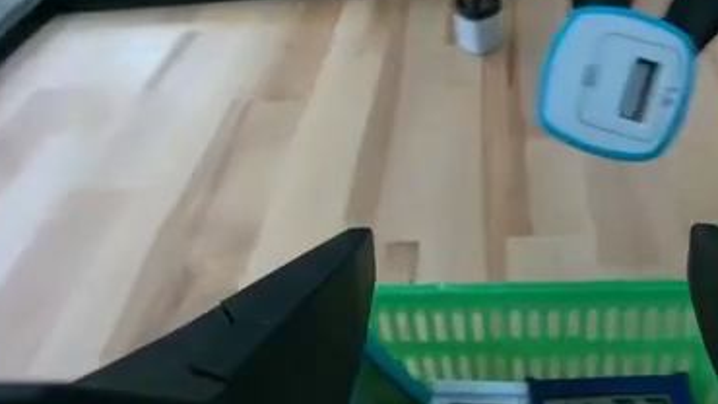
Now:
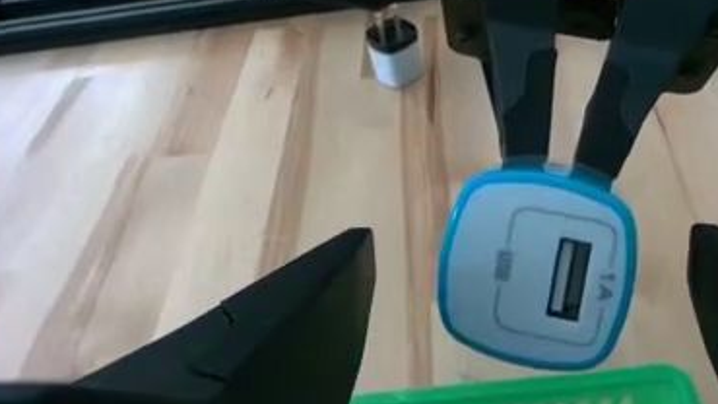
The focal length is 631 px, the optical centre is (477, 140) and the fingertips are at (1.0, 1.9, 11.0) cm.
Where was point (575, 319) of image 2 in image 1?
[641, 121]
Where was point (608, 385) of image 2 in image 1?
[661, 292]
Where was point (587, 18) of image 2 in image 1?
out of view
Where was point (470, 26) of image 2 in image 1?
out of view
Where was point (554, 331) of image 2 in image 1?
[623, 128]
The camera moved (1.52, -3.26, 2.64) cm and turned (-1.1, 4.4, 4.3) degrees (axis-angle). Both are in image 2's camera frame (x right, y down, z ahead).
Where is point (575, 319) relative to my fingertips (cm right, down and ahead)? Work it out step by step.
Same point in image 1: (641, 121)
Lens distortion: small
Without the rotation = (641, 121) rotated by (1.1, -4.4, -4.3) degrees = (588, 99)
Parallax in y = 99 - 319 = -220 px
Pixels from centre = 99 - 140 = -41 px
Depth = (focal length * move down - pixels from centre * move ahead) / parallax = (631 * (-3.26) - (-41) * 2.64) / (-220) = (-2057.06 - (-108.24)) / (-220) = -1948.82 / (-220) = 8.9 cm
Right of the camera = (x - centre x) * depth / focal length = (575 - 477) * 8.9 / 631 = 1.4 cm
Down from the camera = (y - centre y) * depth / focal length = (319 - 140) * 8.9 / 631 = 2.5 cm
From the fingertips = (right, down, depth) - fingertips = (1.4, 2.5, 8.9) - (1.0, 1.9, 11.0) = (0.4, 0.6, -2.1) cm
If I closed now, would that point be between the fingertips? yes
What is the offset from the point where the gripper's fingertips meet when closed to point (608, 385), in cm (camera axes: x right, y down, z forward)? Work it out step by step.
Same point in image 1: (661, 292)
Lens distortion: small
Without the rotation = (661, 292) rotated by (1.1, -4.4, -4.3) degrees = (619, 264)
Parallax in y = 264 - 385 = -121 px
Pixels from centre = 264 - 140 = 124 px
Depth = (focal length * move down - pixels from centre * move ahead) / parallax = (631 * (-3.26) - 124 * 2.64) / (-121) = (-2057.06 - 327.36) / (-121) = -2384.42 / (-121) = 19.7 cm
Right of the camera = (x - centre x) * depth / focal length = (608 - 477) * 19.7 / 631 = 4.1 cm
Down from the camera = (y - centre y) * depth / focal length = (385 - 140) * 19.7 / 631 = 7.6 cm
From the fingertips = (right, down, depth) - fingertips = (4.1, 7.6, 19.7) - (1.0, 1.9, 11.0) = (3.1, 5.7, 8.7) cm
If I closed now, would that point be between the fingertips? no
